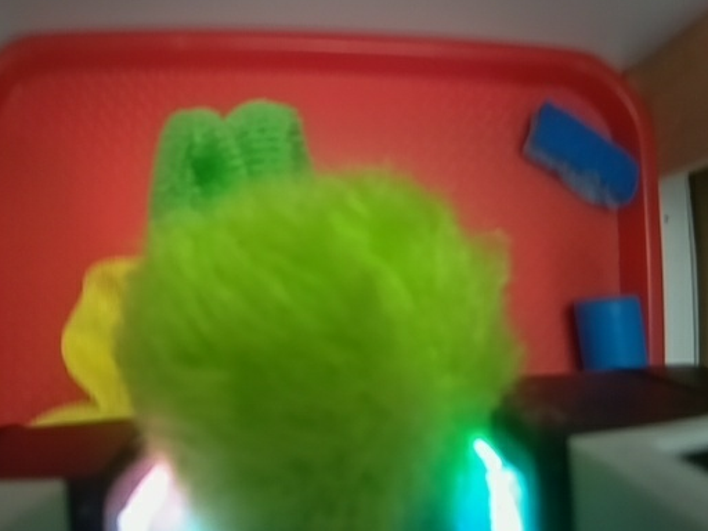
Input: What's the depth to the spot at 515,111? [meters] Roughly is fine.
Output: It's 0.29 meters away.
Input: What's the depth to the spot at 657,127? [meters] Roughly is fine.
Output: It's 0.28 meters away.
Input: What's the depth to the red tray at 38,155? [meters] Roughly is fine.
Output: It's 0.25 meters away.
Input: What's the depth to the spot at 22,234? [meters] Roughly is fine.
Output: It's 0.24 meters away.
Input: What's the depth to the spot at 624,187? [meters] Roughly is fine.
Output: It's 0.28 meters away.
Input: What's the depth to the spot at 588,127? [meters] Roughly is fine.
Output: It's 0.28 meters away.
